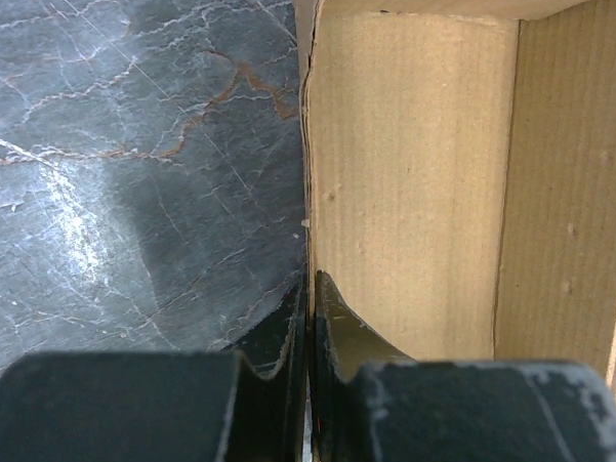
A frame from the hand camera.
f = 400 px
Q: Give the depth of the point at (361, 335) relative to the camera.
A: It's roughly 8.9 centimeters from the lens.
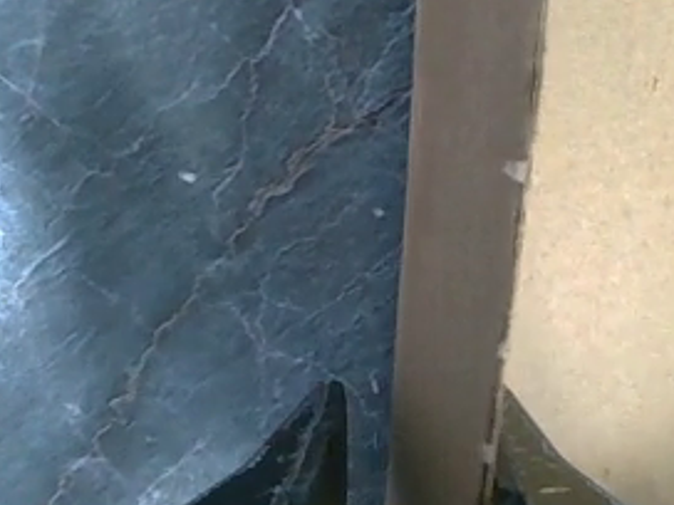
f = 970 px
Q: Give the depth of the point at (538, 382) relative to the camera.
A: It's roughly 16.5 centimeters from the lens.
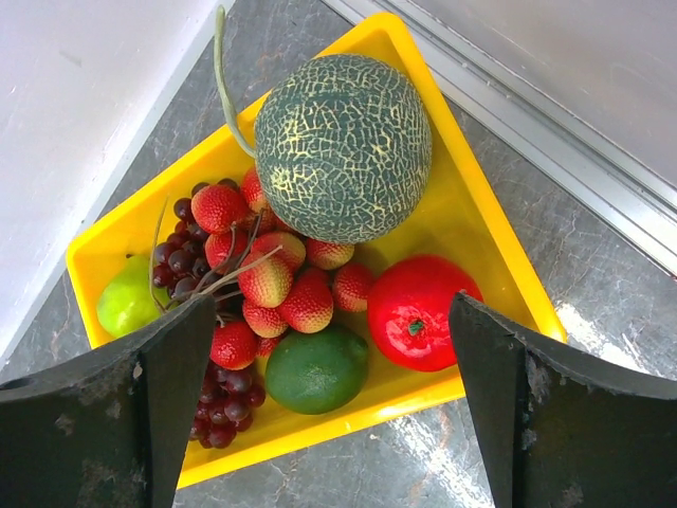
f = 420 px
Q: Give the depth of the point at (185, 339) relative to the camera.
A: It's roughly 12.1 centimeters from the lens.
